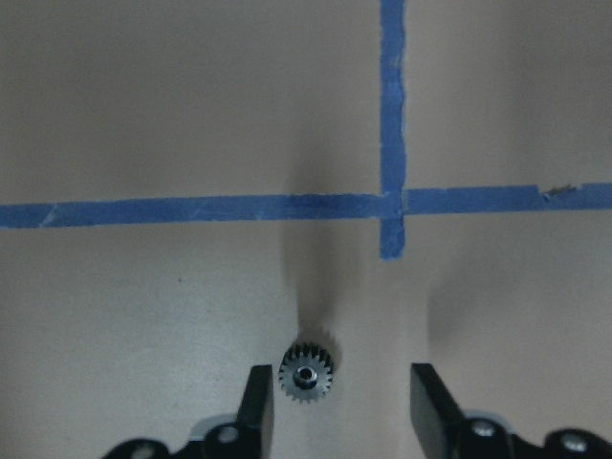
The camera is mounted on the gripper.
[request] How far into the scene is the spot at pixel (535, 179), counting from the camera?
[reply] 6.7 inches, roughly.
[request] How far into the scene is the spot at pixel (258, 308), counting from the camera?
[reply] 7.2 inches, roughly.
[request] How far into the scene is the spot at pixel (444, 287), counting from the camera?
[reply] 7.0 inches, roughly.
[request] How far into the scene is the spot at pixel (264, 222), counting from the camera?
[reply] 7.0 inches, roughly.
[request] How far into the scene is the spot at pixel (458, 383), counting from the camera?
[reply] 7.2 inches, roughly.
[request] How far into the scene is the spot at pixel (569, 287), counting from the camera?
[reply] 6.9 inches, roughly.
